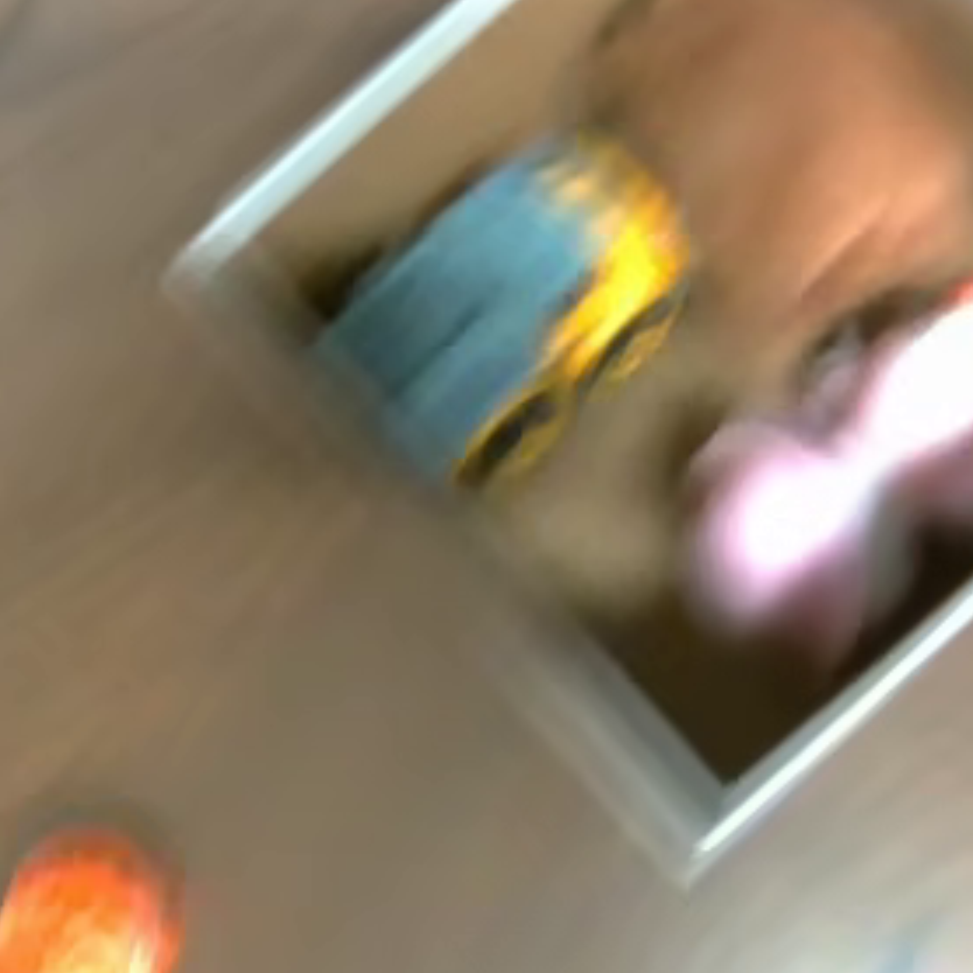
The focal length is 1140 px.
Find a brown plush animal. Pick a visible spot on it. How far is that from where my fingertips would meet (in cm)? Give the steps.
Where the fingertips would meet: pixel (462, 821), depth ≈ 9.5 cm
Brown plush animal: pixel (764, 85), depth ≈ 28.4 cm
Forward = object depth - fingertip depth = 28.4 - 9.5 = 18.9 cm
Right of the fingertips ≈ 7.4 cm
Down from the fingertips ≈ -11.7 cm
Total distance = √(forward² + right² + down²) = √(18.9² + 7.4² + (-11.7)²) = 23.4 cm
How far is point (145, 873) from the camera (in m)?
0.35
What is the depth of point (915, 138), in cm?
28.9
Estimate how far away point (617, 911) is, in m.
0.32
